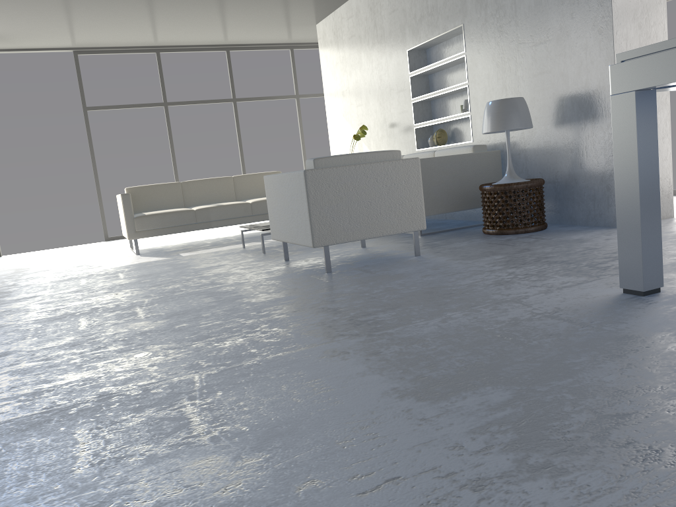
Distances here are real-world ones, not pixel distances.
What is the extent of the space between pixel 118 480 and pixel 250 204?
4.92m

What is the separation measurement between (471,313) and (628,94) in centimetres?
92

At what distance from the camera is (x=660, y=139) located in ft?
12.7

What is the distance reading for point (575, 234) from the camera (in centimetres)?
371

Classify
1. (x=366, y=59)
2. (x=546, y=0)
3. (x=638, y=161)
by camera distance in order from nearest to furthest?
1. (x=638, y=161)
2. (x=546, y=0)
3. (x=366, y=59)

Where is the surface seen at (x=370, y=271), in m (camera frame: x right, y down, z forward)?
(0.18, 0.10, 3.23)

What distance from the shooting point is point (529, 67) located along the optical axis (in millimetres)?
4309

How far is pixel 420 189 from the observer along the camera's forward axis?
3.52 m

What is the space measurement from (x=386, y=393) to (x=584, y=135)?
10.3ft

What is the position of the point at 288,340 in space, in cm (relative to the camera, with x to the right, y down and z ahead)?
(-17, 30, 204)

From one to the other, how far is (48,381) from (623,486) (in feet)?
5.50

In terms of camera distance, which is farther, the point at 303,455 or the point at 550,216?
the point at 550,216

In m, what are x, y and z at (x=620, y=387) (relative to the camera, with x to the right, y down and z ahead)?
(0.65, 0.31, 1.34)

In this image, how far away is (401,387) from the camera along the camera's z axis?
58.6 inches

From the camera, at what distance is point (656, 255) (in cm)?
208

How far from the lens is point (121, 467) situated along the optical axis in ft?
4.03

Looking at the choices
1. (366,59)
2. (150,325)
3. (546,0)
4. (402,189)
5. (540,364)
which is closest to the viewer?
(540,364)

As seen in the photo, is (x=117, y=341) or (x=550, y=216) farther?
(x=550, y=216)

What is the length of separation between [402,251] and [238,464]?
9.14 ft

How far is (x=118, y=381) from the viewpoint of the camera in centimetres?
180

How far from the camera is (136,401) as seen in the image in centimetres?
161

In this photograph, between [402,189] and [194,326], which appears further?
[402,189]

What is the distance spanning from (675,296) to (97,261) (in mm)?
4832
